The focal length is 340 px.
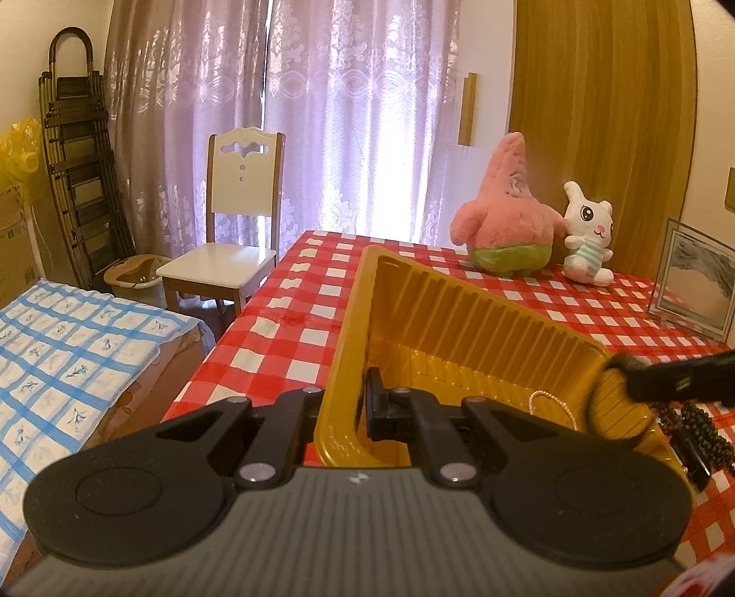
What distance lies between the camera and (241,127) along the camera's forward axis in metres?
1.360

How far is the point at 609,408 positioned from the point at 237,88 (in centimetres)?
164.9

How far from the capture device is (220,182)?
141.3 cm

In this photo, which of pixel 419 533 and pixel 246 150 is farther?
pixel 246 150

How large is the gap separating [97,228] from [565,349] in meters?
2.142

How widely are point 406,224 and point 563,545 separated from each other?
1.525 meters

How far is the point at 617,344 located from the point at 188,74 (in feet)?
6.091

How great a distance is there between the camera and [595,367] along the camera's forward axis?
0.274m

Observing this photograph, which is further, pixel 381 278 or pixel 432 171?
pixel 432 171

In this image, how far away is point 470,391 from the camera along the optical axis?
267 mm

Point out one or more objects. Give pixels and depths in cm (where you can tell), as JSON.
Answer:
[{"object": "yellow ribbed plastic tray", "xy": [459, 317], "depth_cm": 28.0}, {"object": "white chair", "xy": [230, 248], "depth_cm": 148.3}, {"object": "thin pearl bracelet", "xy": [551, 404]}, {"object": "white bunny plush", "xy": [588, 234], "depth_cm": 51.1}, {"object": "pink star plush", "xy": [506, 216], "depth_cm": 49.8}, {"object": "blue checked bed", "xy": [68, 335], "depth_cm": 68.5}]

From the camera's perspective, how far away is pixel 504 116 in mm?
557

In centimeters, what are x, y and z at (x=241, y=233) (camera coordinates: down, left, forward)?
(-27.5, 55.9, 156.3)

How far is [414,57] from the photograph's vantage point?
1165 mm

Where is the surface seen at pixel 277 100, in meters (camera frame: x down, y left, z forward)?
(-0.837, 0.355, 1.311)

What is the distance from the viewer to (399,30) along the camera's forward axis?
1115 millimetres

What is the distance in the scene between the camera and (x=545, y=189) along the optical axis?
1.877 ft

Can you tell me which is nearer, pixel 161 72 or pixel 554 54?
pixel 554 54
